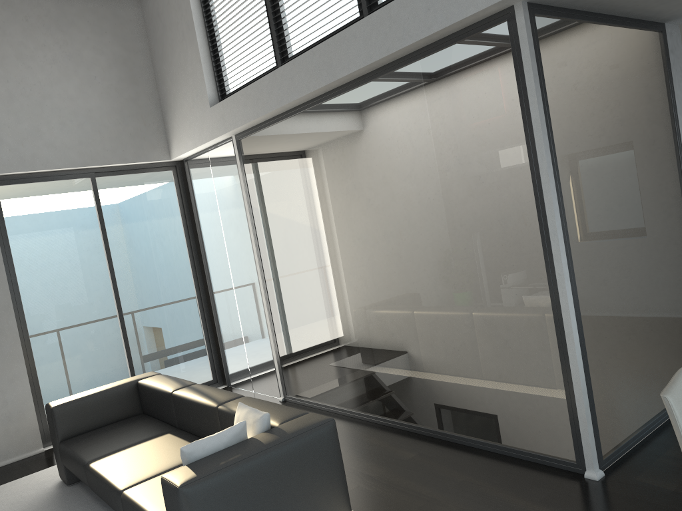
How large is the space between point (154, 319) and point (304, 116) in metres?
3.09

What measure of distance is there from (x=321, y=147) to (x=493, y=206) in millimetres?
1714

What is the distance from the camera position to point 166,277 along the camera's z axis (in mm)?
6712

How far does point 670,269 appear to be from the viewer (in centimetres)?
413

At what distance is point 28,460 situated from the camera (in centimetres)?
550

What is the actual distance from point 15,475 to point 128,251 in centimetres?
242

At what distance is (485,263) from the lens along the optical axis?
3718 millimetres

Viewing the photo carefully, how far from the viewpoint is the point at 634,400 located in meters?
3.71

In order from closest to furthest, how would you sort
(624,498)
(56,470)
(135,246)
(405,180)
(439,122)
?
(624,498) < (439,122) < (405,180) < (56,470) < (135,246)

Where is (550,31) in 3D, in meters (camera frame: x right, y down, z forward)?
(1.20, -1.28, 3.37)

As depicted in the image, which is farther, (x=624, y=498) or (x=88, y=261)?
(x=88, y=261)

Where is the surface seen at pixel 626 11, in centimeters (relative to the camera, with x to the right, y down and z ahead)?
(184, -157, 381)

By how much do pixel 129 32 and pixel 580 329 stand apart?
5.63 m

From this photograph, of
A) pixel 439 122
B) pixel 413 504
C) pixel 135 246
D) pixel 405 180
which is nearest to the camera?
pixel 413 504

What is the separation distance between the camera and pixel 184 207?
6.88 metres

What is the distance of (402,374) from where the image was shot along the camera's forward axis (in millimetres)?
4510

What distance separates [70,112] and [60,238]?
1.30 meters

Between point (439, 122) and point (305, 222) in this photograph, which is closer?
point (439, 122)

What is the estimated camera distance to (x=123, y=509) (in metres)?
3.38

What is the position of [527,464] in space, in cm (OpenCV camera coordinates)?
(116, 130, 368)

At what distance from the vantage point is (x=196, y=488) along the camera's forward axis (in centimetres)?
267

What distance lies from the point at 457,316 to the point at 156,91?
14.8 ft

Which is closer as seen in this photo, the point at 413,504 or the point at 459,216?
the point at 413,504
